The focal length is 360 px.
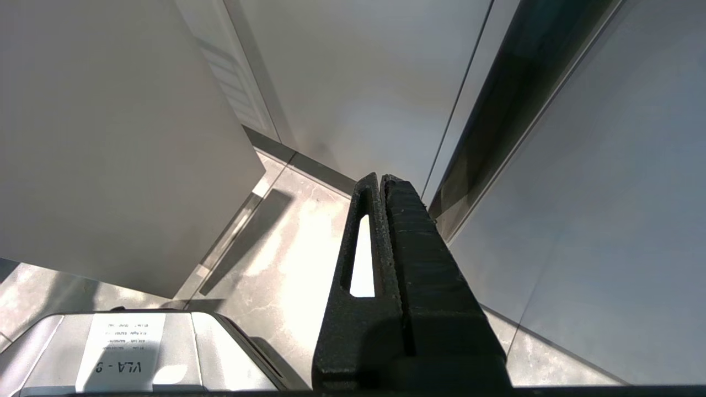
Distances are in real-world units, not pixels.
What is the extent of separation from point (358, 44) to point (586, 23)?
0.762 ft

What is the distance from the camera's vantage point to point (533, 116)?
0.260m

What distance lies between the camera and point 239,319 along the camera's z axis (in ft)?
2.350

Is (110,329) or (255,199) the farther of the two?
(255,199)

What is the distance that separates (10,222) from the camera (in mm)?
323

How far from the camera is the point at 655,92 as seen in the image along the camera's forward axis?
0.659 ft

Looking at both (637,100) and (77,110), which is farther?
(77,110)

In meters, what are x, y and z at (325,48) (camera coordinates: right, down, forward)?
(-0.036, -0.178, 0.418)

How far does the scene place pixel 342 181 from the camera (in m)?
0.805

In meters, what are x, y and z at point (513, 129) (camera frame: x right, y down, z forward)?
(0.135, -0.060, 0.304)

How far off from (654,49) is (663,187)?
116 millimetres

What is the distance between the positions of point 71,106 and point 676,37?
17.49 inches

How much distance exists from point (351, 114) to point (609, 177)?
329 millimetres

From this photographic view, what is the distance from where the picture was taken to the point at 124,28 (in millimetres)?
336

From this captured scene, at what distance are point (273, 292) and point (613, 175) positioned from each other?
2.050ft

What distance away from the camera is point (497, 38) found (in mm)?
302

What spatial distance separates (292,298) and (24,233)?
0.461 metres

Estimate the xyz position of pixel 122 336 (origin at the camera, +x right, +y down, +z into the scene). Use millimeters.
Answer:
(-308, 180, 465)

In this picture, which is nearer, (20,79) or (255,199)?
(20,79)

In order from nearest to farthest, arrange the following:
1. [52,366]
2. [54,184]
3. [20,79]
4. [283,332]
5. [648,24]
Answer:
[648,24], [20,79], [54,184], [52,366], [283,332]

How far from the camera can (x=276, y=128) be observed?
0.698 meters

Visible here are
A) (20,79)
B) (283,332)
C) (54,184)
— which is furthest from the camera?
(283,332)

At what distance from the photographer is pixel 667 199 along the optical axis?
0.258m
